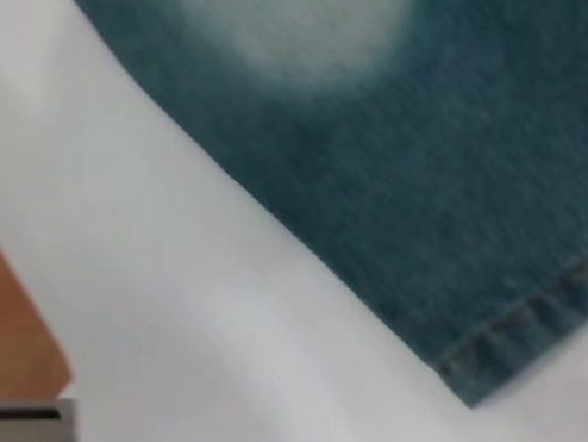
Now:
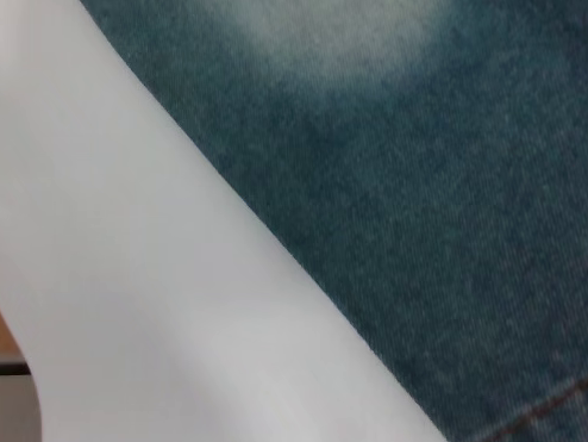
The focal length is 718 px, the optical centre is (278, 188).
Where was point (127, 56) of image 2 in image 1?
[144, 85]
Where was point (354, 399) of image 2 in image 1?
[346, 346]
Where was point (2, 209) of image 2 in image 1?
[40, 222]
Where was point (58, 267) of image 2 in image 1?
[90, 266]
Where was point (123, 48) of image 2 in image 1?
[140, 78]
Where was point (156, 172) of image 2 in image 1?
[171, 177]
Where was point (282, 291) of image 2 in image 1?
[282, 263]
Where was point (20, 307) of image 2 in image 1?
[57, 304]
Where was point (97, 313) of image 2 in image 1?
[124, 301]
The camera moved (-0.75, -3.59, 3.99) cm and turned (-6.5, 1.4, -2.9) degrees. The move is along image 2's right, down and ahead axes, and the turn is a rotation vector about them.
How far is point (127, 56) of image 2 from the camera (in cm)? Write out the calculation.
Match in image 1: (144, 85)
Lens distortion: small
With the camera's turn undone = (144, 85) rotated by (6.5, -1.4, 2.9) degrees = (130, -8)
Parallax in y = -8 - 56 = -64 px
Pixels from centre = -8 - 188 = -196 px
Depth = (focal length * move down - pixels from centre * move ahead) / parallax = (718 * (-3.59) - (-196) * 3.99) / (-64) = (-2577.62 - (-782.04)) / (-64) = -1795.58 / (-64) = 28.1 cm
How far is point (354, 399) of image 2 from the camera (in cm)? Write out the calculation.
Match in image 1: (346, 346)
Lens distortion: small
With the camera's turn undone = (346, 346) rotated by (6.5, -1.4, 2.9) degrees = (321, 265)
Parallax in y = 265 - 399 = -134 px
Pixels from centre = 265 - 188 = 77 px
Depth = (focal length * move down - pixels from centre * move ahead) / parallax = (718 * (-3.59) - 77 * 3.99) / (-134) = (-2577.62 - 307.23) / (-134) = -2884.85 / (-134) = 21.5 cm
